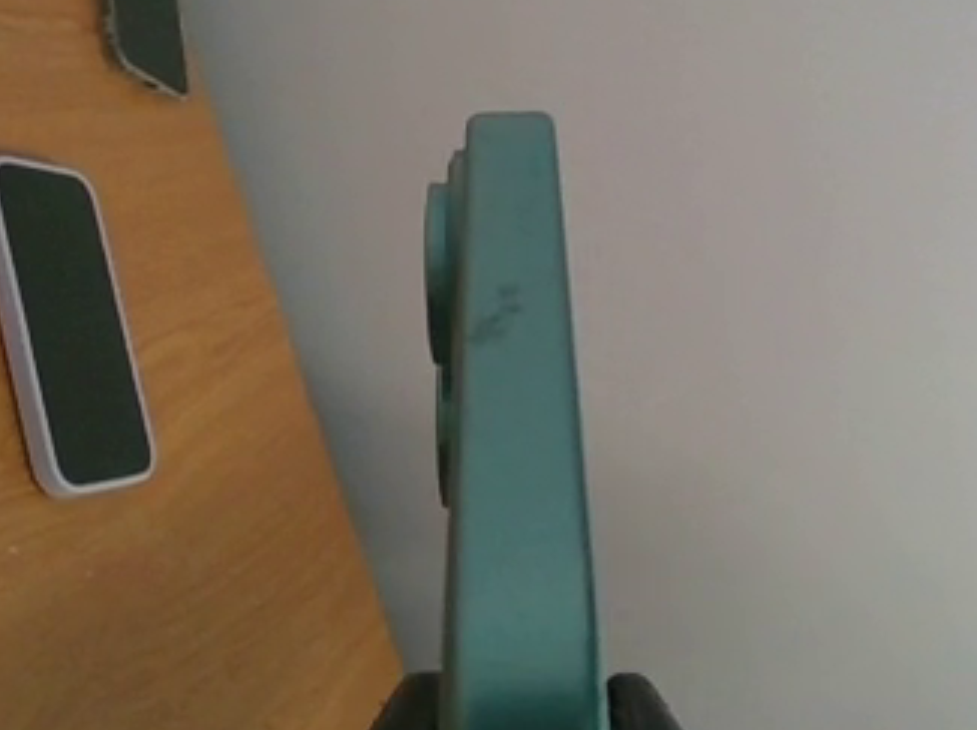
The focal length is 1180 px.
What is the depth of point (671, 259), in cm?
76.2
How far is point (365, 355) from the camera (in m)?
0.814
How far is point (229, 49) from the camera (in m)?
0.790
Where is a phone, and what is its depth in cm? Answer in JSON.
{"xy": [40, 220], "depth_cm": 52.5}
